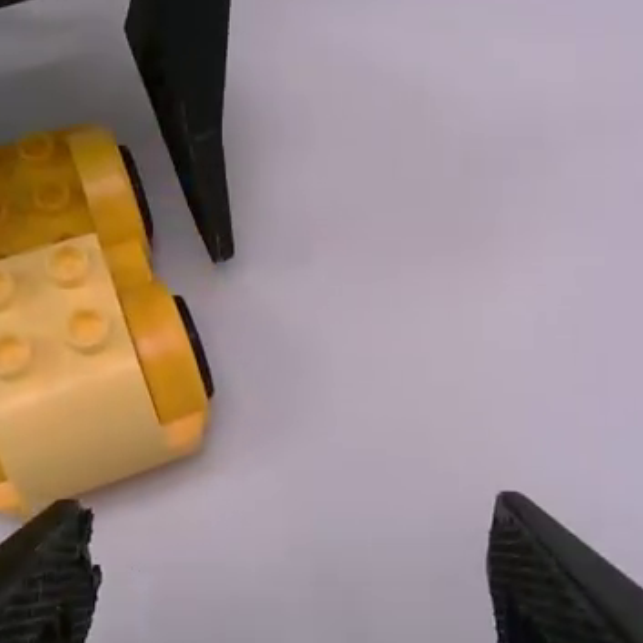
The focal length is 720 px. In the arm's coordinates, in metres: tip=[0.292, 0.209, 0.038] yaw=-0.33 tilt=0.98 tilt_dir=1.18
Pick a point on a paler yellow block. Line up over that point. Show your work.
Paler yellow block: at (68, 383)
Going straight down, the gripper lands at: (266, 597)
Offset right in the picture ~ -0.043 m
Offset up in the picture ~ 0.037 m
Picture right, in the arm's axes = (cos(yaw), sin(yaw)) = (cos(-0.33), sin(-0.33)) = (0.946, -0.324)
Picture up, in the arm's axes = (-sin(yaw), cos(yaw)) = (0.324, 0.946)
Move = offset right * picture right + offset up * picture up = -0.043 * (0.946, -0.324) + 0.037 * (0.324, 0.946) = (-0.029, 0.049) m
Target = tip + move = (0.292, 0.209) + (-0.029, 0.049) = (0.263, 0.258) m
Length of the move = sqrt((-0.029)**2 + 0.049**2) = 0.057 m
Lined up before the move (within 0.02 m)? 0.057 >= 0.02, so no
